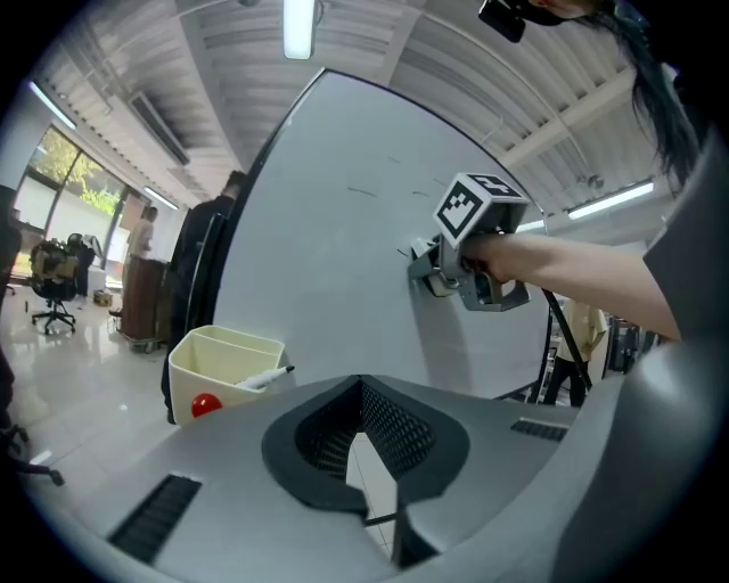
Q: Is point [480, 238] more remote from the camera than point [424, 336]?
A: no
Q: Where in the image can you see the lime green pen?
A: The camera can't see the lime green pen from here.
Q: Give the pixel coordinates of the marker pen.
A: [264, 377]
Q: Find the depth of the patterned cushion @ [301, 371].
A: I can't see the patterned cushion here.
